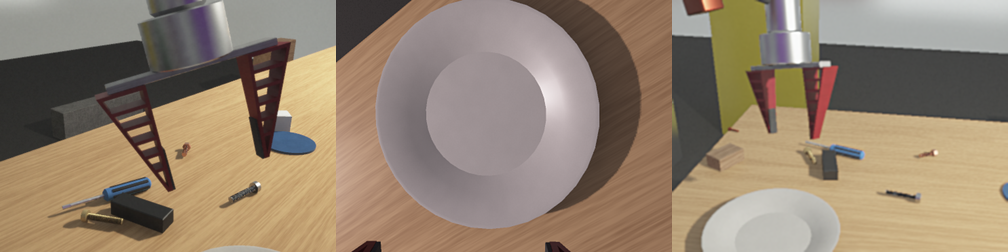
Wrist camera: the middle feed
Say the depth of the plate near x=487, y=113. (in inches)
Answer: 11.2
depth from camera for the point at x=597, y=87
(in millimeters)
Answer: 270
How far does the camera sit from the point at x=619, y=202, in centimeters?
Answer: 27.4
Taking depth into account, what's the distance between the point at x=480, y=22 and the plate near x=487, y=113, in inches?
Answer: 2.8
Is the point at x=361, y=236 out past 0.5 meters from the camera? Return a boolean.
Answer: false
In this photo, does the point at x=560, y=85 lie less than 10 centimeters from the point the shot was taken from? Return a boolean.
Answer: false
